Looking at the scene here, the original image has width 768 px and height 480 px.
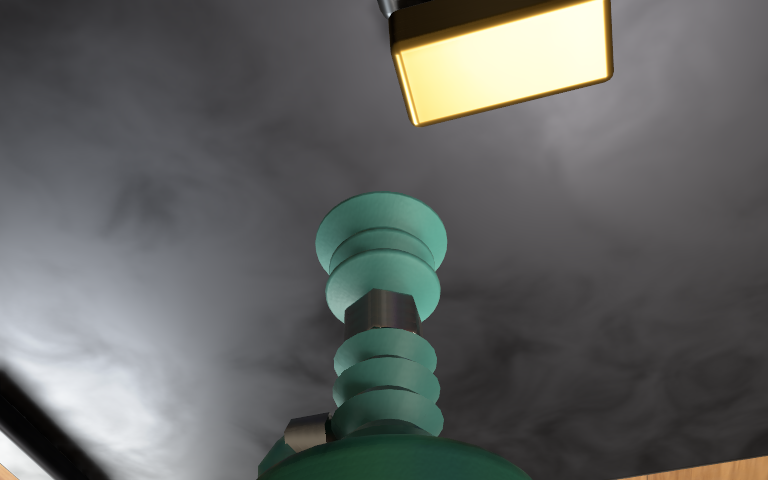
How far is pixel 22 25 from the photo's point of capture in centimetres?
26.4

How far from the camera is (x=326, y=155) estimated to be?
1.006 ft

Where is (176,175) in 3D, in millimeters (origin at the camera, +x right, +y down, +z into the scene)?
(-98, -31, 312)

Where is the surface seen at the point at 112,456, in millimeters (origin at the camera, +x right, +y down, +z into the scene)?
(-189, 151, 459)

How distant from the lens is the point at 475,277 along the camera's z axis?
0.36m

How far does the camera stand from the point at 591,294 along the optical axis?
1.212 ft

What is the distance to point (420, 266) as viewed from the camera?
11.0 cm

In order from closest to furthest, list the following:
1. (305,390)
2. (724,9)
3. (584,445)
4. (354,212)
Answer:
1. (354,212)
2. (724,9)
3. (305,390)
4. (584,445)

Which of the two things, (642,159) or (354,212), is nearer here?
(354,212)

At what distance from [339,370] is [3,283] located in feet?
1.05

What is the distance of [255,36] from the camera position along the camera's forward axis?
0.884 feet

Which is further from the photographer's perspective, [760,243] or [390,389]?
[760,243]

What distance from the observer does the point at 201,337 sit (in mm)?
384

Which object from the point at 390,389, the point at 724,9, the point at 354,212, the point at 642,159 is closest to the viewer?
the point at 390,389

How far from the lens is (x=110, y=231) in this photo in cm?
33.2

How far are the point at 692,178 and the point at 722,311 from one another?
0.10 meters

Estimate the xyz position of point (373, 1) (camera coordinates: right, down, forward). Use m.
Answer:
(-0.004, -0.095, 0.262)

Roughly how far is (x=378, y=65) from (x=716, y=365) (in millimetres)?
292

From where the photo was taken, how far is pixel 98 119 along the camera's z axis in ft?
0.96

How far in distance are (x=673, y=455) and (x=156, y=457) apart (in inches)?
14.53

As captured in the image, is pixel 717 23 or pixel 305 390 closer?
pixel 717 23

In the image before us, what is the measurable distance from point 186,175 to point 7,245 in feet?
0.35

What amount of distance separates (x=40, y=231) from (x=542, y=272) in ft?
0.86
